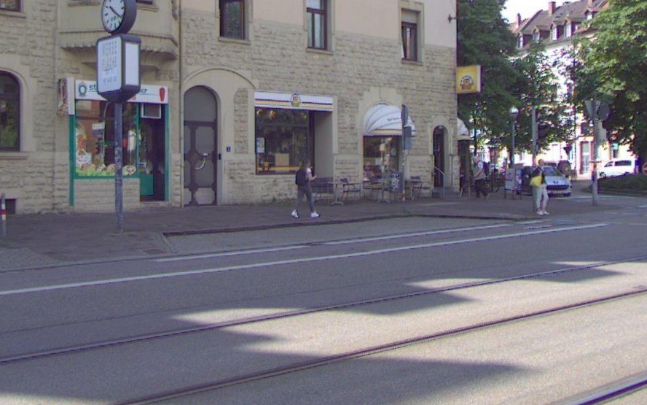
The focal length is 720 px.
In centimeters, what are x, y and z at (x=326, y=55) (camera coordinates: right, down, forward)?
(8, -499, 2553)

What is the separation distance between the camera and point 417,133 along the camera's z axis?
29309mm

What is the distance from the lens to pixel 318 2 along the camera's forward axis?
25737 millimetres

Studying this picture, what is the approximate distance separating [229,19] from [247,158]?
596 centimetres

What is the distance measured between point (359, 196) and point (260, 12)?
6965 millimetres

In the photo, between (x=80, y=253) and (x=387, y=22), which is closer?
(x=80, y=253)

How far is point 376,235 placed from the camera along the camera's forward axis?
16053mm

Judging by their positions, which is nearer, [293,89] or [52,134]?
[52,134]

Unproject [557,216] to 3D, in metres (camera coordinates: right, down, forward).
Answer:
(6.33, 0.32, 21.59)

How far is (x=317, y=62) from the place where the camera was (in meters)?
25.2

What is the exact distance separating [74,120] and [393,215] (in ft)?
34.3

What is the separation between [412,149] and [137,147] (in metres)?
12.2

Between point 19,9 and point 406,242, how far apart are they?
443 inches

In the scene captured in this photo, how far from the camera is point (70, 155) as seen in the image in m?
18.5

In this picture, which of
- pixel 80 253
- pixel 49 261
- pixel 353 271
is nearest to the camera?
pixel 353 271

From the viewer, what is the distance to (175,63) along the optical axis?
2092cm

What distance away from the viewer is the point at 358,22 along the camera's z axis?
26.7 meters

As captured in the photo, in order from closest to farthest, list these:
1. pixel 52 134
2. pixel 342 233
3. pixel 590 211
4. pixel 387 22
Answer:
pixel 342 233 < pixel 52 134 < pixel 590 211 < pixel 387 22

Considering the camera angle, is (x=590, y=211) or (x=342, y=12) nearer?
(x=590, y=211)

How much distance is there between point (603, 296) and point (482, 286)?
121 centimetres

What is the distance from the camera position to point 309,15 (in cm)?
2523

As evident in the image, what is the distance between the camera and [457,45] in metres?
36.4

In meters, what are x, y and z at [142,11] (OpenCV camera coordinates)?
(-4.92, -5.01, 18.84)
